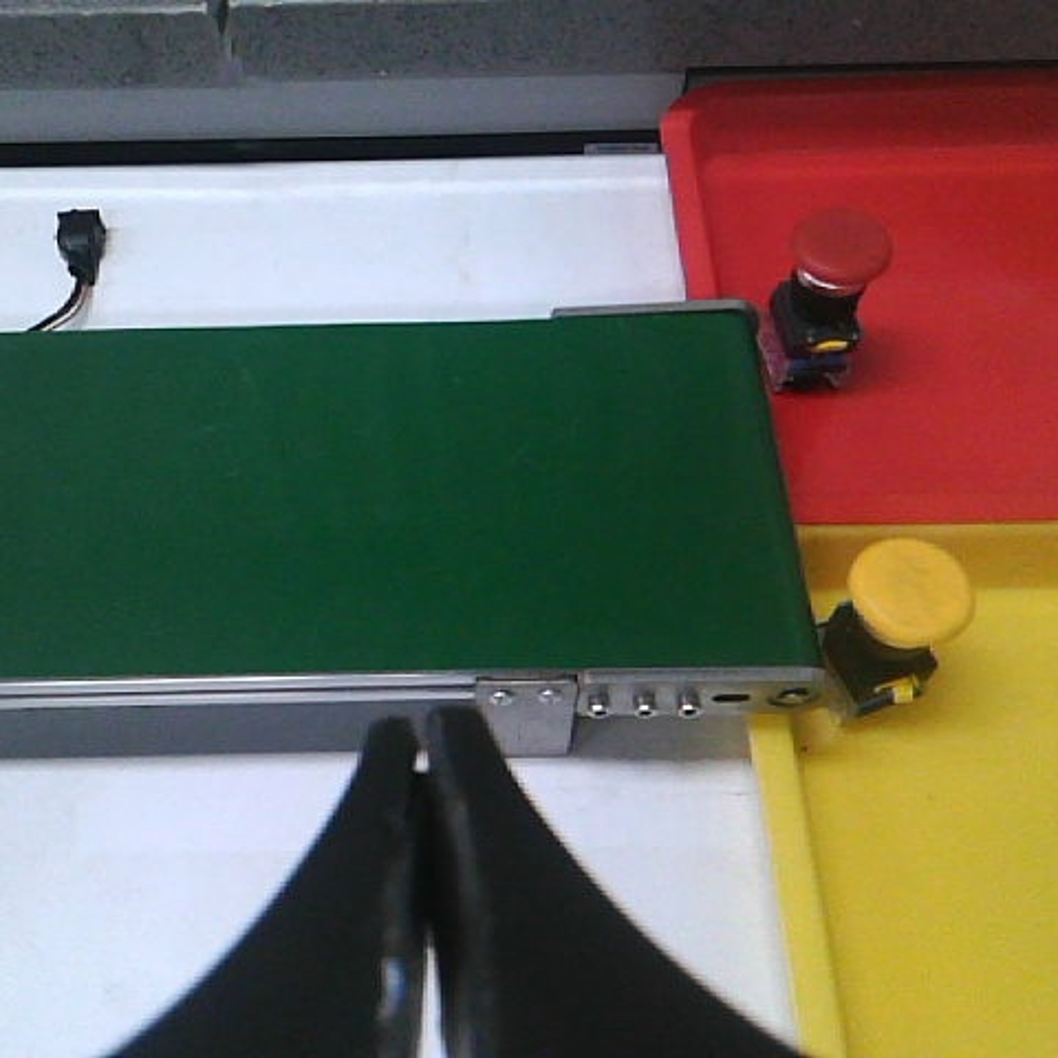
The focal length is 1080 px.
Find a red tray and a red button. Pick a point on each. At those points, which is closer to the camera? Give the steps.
Red tray: pixel (975, 375), depth ≈ 48.1 cm
Red button: pixel (836, 247), depth ≈ 42.2 cm
Comparison: 42.2 < 48.1
Closer to the camera: red button
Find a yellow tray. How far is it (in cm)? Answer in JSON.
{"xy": [997, 882], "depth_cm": 36.5}
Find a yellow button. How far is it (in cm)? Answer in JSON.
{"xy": [907, 594], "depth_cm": 34.3}
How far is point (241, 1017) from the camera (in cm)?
6.4
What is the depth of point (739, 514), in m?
0.371
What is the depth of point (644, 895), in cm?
37.3
